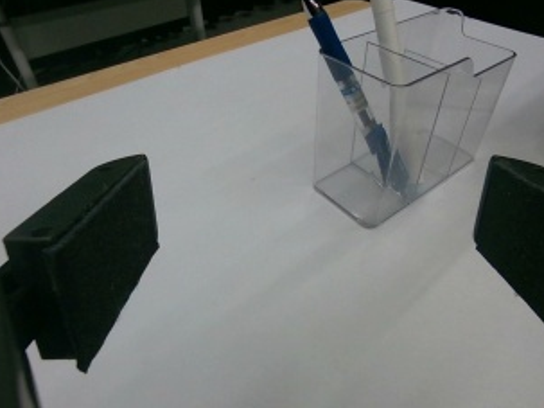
Q1. Suppose the fingers open to 2.4 inches. Is the organizer near (429, 101) too wide to slip between them? Write 1 for yes and 0 for no.
A1. 1

Q2. Relative to the blue pen near (394, 171), how far left/right, up/down and forward/back is the organizer near (429, 101), using the camera's directions? I need it in inches.
A2. 0.6 inches right; 1.5 inches up; 0.7 inches back

